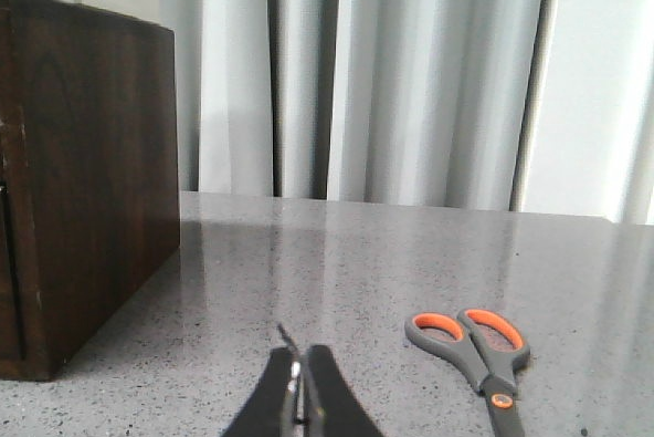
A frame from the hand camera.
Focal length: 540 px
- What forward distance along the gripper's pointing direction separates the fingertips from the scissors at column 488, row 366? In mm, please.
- 183 mm
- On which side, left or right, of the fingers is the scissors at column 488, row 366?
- right
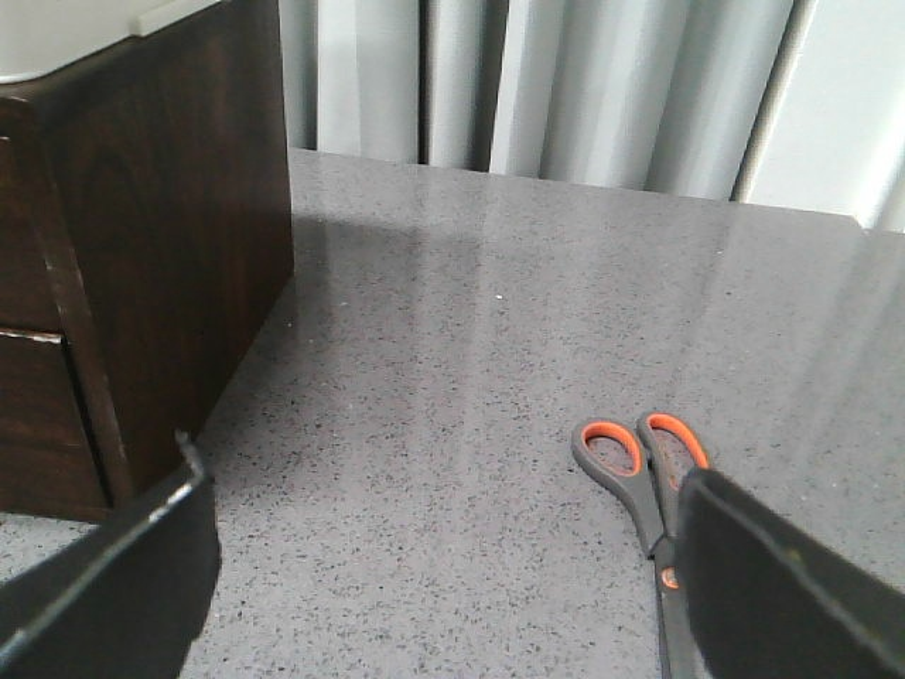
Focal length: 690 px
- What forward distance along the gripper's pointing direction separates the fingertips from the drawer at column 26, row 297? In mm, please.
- 150 mm
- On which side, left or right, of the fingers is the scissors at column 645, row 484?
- right
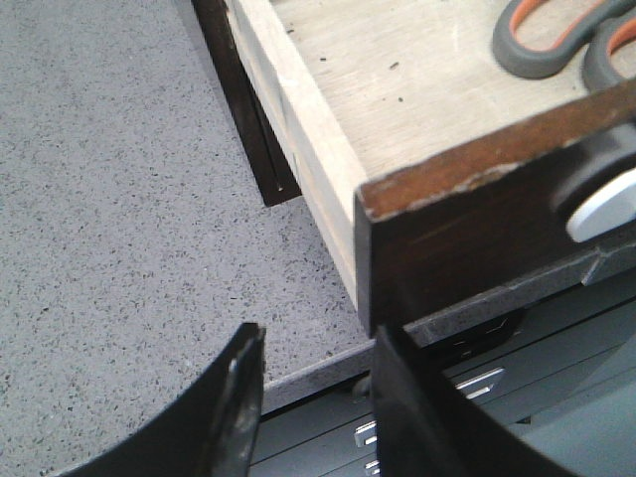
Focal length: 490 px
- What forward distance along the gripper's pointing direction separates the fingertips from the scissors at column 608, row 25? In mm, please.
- 114 mm
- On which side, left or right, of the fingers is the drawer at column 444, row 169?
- right
